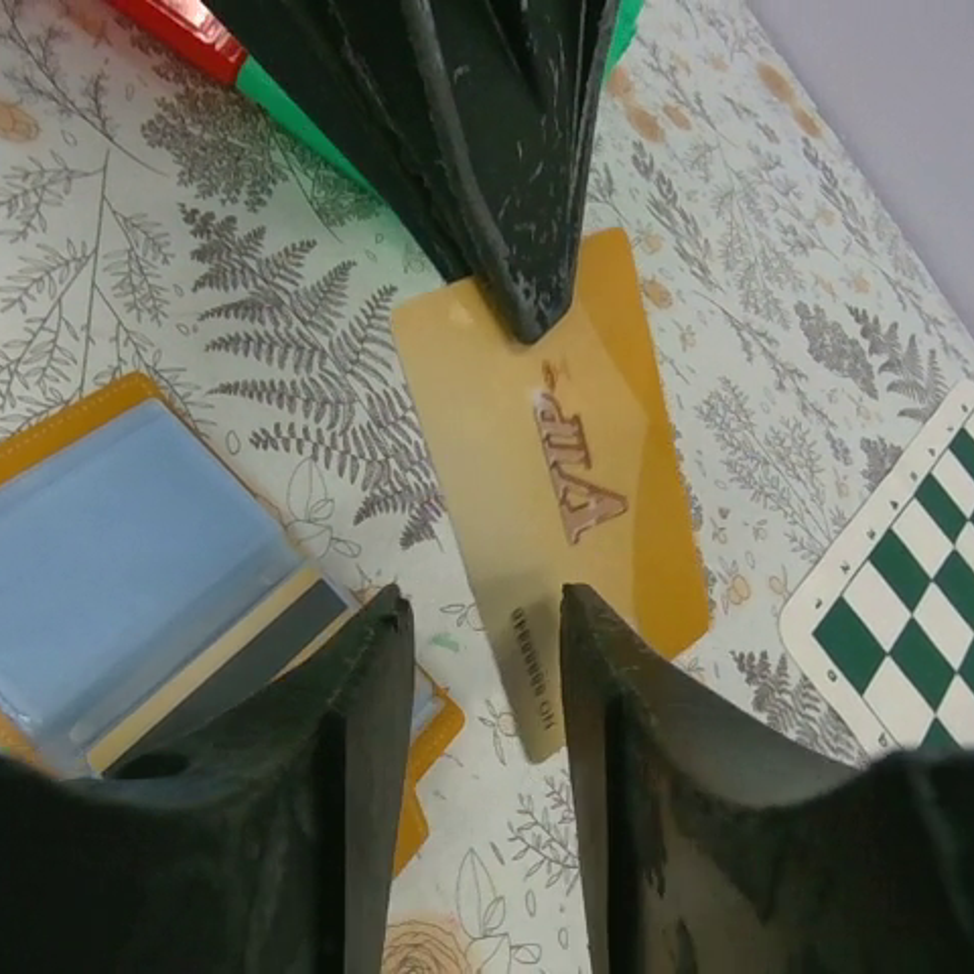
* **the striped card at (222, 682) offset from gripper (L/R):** 0.07 m left
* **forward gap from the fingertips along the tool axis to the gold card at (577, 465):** 0.02 m
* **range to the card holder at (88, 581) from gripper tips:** 0.15 m
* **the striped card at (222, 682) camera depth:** 0.25 m
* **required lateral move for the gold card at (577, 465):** right
